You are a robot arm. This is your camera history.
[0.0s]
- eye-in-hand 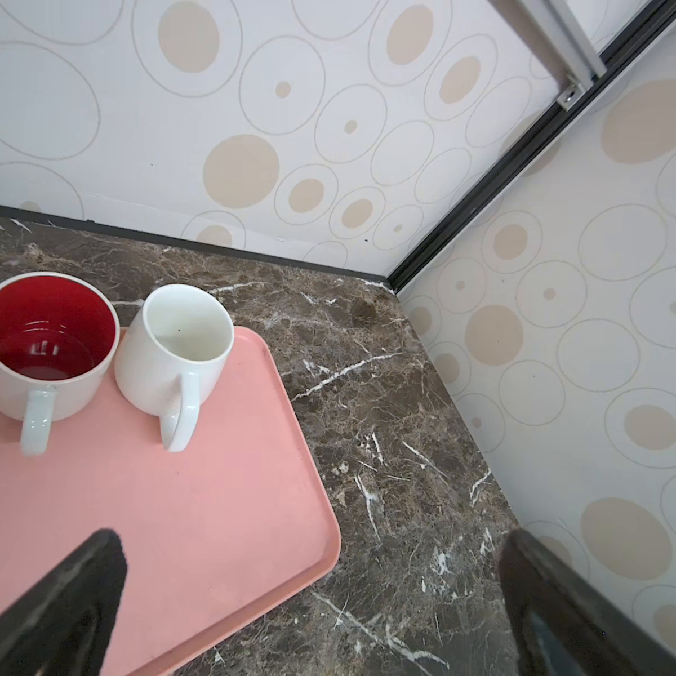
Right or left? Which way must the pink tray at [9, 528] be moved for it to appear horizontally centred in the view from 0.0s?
right
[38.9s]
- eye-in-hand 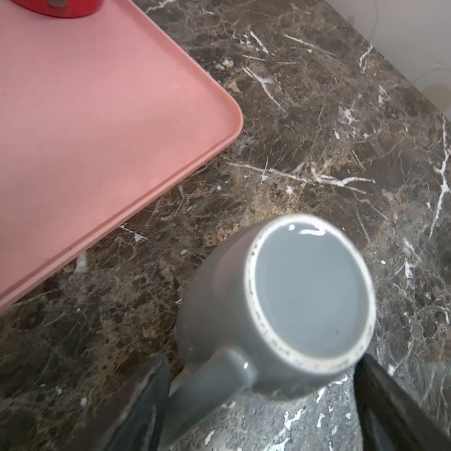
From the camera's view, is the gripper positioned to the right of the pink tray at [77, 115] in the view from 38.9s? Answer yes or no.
yes
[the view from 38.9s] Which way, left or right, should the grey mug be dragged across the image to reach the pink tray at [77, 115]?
left
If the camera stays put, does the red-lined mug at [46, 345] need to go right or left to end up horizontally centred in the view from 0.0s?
right
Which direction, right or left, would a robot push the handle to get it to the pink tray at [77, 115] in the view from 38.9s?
left
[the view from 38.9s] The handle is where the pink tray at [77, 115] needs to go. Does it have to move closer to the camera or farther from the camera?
closer
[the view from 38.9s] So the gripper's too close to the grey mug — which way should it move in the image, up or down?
down
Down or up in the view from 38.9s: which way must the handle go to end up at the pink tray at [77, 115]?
up
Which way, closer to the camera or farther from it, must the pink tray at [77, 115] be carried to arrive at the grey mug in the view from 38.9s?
closer
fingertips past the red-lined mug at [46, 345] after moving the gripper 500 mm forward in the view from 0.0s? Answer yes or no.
yes
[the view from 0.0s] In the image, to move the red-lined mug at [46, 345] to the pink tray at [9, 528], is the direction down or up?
down
